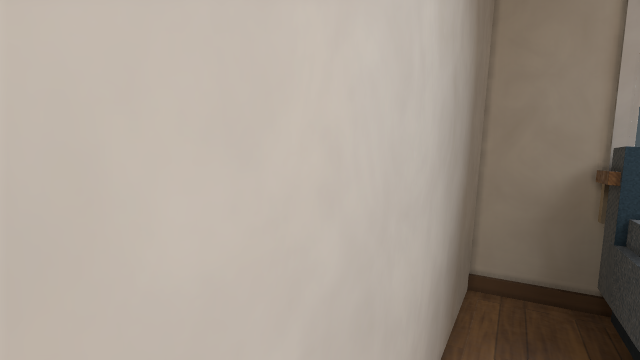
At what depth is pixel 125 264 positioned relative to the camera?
0.849 feet

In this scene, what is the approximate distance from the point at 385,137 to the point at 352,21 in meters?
0.243

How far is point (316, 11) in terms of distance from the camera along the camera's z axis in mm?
459

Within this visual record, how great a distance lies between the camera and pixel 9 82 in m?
0.191

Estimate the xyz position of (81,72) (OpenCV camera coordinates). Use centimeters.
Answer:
(-12.8, -5.8, 22.2)

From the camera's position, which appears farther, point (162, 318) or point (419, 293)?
point (419, 293)

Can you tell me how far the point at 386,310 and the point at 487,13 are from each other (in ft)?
6.635

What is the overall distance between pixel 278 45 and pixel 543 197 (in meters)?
2.617

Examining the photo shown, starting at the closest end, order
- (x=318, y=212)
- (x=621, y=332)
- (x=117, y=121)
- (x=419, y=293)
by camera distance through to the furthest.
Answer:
1. (x=117, y=121)
2. (x=318, y=212)
3. (x=419, y=293)
4. (x=621, y=332)

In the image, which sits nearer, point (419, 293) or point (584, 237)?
point (419, 293)

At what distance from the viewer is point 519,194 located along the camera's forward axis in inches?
103.50

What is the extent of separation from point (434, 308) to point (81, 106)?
4.756 ft

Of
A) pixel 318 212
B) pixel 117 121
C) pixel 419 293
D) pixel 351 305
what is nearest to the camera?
pixel 117 121

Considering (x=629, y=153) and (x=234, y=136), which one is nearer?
(x=234, y=136)

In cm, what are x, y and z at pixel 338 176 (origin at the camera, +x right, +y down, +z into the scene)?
(2.5, -0.5, 55.9)

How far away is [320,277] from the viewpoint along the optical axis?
53.5cm

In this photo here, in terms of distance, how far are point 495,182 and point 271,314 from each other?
8.389ft

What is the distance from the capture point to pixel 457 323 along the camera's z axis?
2172mm

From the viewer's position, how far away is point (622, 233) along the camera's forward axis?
206.6cm

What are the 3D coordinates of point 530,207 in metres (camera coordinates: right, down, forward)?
(1.331, 0.174, 2.605)

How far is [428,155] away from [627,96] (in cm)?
191.1

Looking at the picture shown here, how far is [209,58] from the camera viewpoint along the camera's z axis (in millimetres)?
311

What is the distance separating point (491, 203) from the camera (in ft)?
8.865
